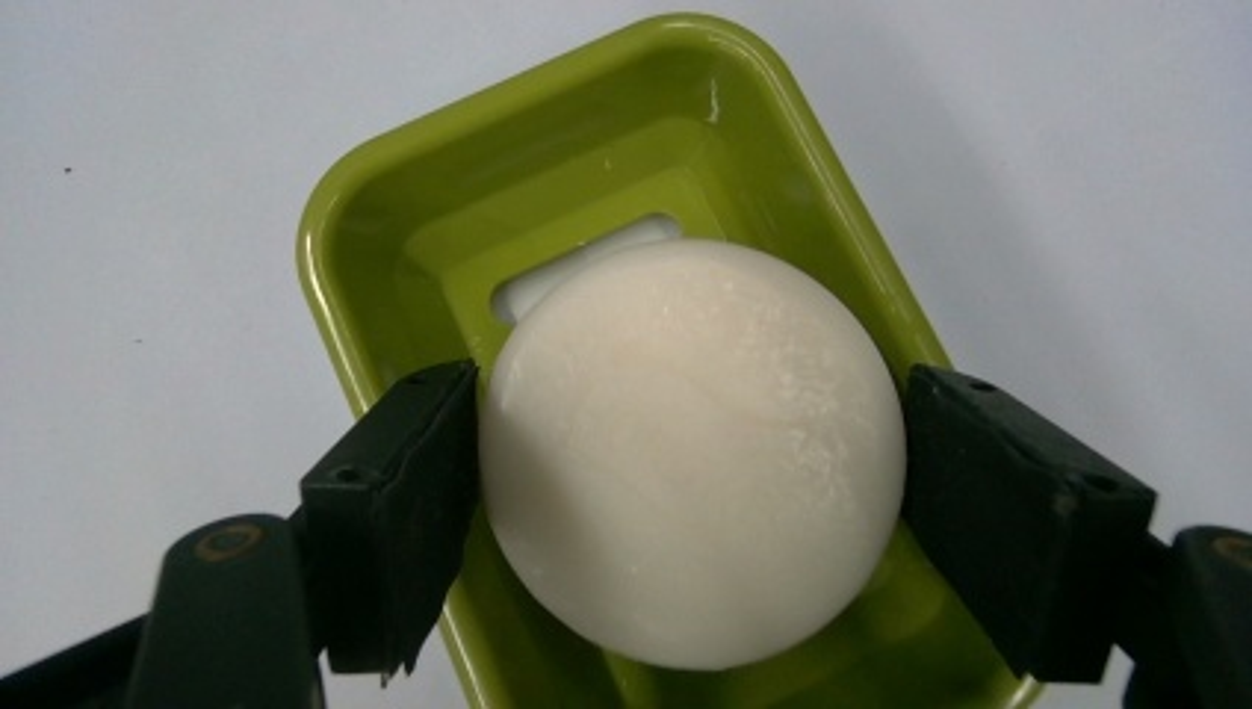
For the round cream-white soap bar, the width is five centimetres.
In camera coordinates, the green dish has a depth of thirteen centimetres.
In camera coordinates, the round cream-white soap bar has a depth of seven centimetres.
